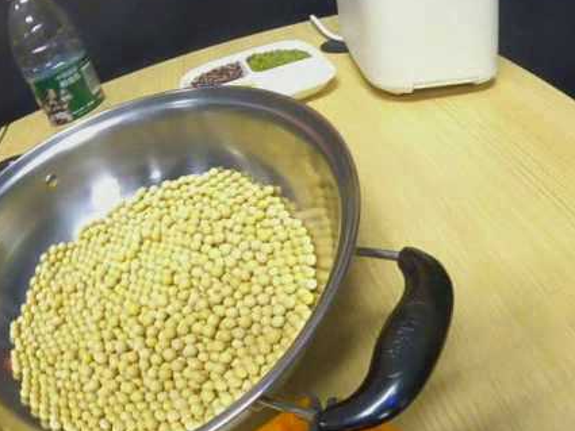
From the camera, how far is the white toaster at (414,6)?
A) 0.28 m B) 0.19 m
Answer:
A
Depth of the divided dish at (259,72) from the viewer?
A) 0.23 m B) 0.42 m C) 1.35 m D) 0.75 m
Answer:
B
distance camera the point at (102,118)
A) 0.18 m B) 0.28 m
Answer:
B
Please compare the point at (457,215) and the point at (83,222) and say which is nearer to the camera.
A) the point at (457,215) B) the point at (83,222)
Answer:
A
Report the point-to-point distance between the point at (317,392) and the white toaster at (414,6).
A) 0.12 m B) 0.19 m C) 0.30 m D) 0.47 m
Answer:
C
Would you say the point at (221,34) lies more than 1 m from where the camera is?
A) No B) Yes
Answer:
A
